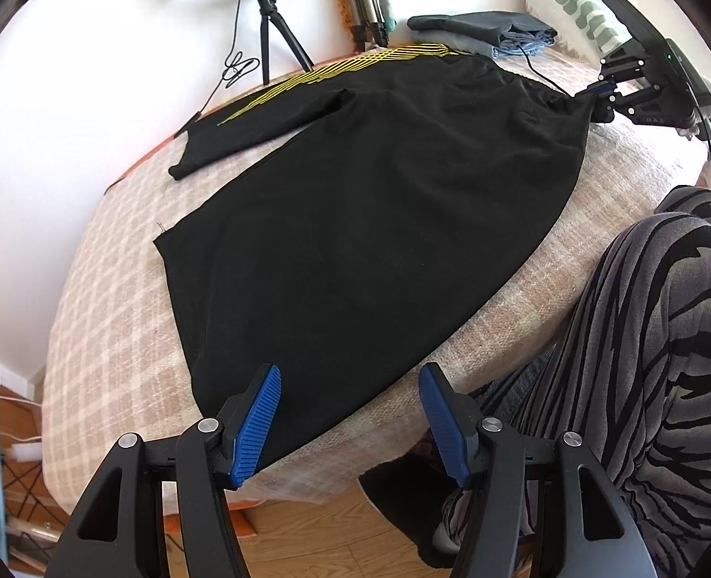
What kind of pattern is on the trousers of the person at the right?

Wavy black stripes on grey, like zebra print

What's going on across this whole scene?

A dark piece of clothing lies spread over a surface draped in a pale plaid cloth, with a stack of folded clothes and tripod legs near the back. Gripper jaws frame the bottom edge, and another black mechanical gripper is at the upper right. Someone in patterned trousers is beside the surface on the right.

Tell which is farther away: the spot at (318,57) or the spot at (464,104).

spot at (318,57)

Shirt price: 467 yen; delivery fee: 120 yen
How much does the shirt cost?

467 yen

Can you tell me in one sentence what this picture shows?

A black garment with a long sleeve is spread out on a beige checked cover, with black gripper jaws with blue pads reaching in from the bottom.

